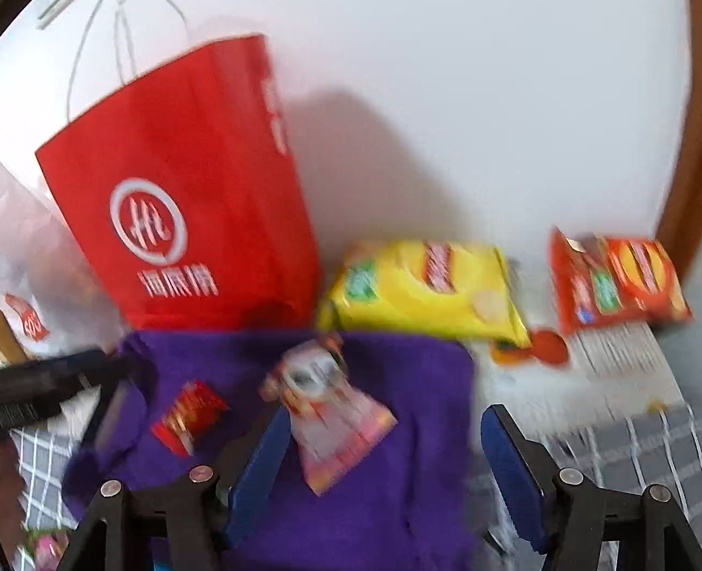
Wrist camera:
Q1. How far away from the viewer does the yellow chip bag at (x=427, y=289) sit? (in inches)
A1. 11.6 inches

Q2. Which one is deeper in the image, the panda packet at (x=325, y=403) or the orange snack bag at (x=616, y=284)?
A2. the orange snack bag

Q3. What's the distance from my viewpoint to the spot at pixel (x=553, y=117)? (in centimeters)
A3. 27.2 centimeters

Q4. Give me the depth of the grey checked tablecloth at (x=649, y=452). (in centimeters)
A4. 16.3 centimeters

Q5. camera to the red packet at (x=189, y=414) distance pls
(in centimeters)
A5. 24.2 centimeters

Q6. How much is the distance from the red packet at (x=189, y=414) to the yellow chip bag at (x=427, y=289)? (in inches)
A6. 9.3 inches

